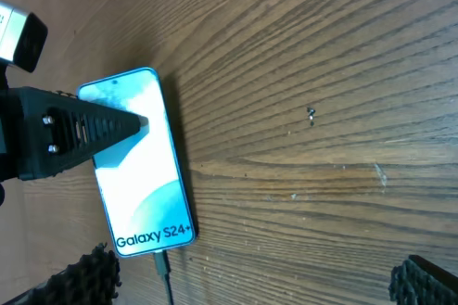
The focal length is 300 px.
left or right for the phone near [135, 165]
Left
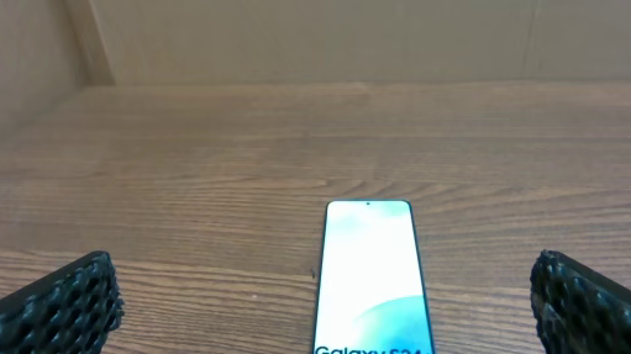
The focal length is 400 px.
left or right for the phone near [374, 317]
Right
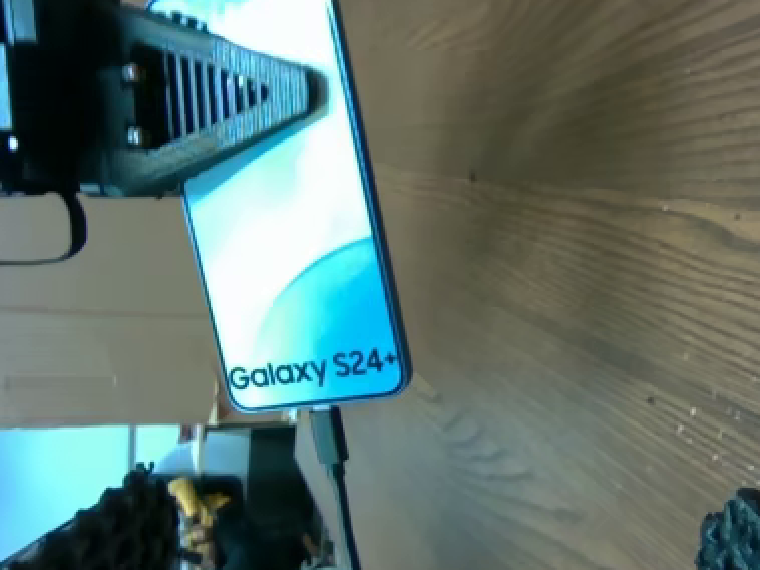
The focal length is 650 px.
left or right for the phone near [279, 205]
Left
